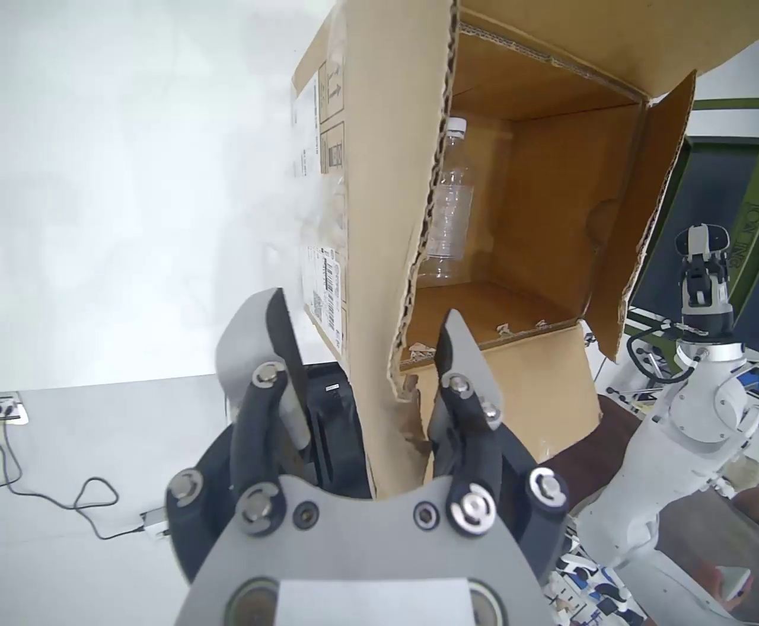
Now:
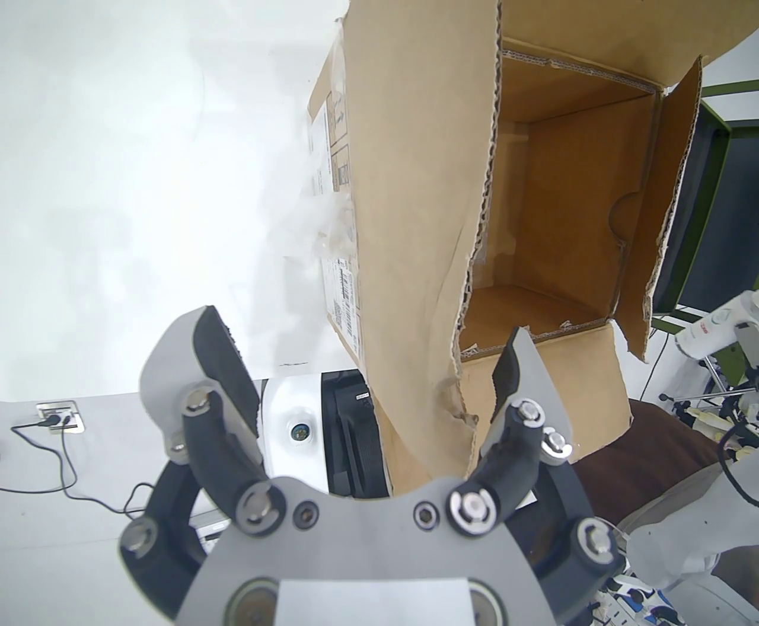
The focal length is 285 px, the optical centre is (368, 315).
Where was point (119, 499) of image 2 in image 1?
[68, 494]
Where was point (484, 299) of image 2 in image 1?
[458, 294]
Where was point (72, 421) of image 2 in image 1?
[15, 411]
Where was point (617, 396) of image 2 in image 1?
[587, 393]
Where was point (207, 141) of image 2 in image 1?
[178, 107]
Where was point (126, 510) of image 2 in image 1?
[76, 505]
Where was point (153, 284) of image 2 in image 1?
[110, 266]
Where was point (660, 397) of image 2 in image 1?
[607, 390]
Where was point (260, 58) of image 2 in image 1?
[244, 20]
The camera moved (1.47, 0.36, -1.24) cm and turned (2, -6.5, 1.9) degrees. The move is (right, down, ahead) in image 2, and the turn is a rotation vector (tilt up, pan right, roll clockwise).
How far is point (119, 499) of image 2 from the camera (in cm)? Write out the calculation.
Same point in image 1: (68, 494)
Lens distortion: too large to triangulate
Estimated depth ≈ 94.2 cm
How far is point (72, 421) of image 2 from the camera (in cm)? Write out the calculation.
Same point in image 1: (15, 411)
Lens distortion: too large to triangulate
Estimated depth ≈ 82.8 cm
